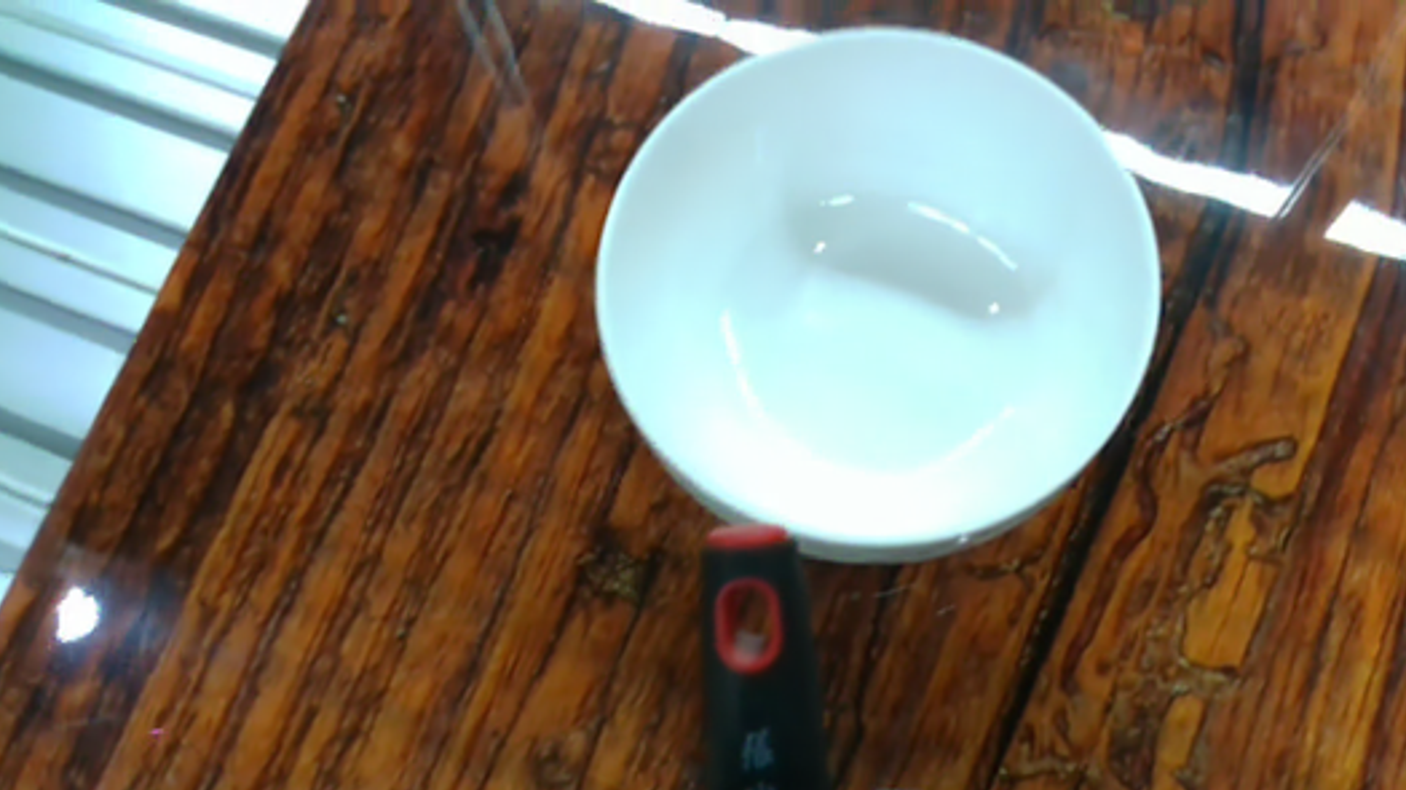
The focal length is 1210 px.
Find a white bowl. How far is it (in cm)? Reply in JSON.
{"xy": [877, 271], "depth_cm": 39.7}
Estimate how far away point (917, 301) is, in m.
0.40
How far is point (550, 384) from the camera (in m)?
0.40
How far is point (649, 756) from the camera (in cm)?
37.0
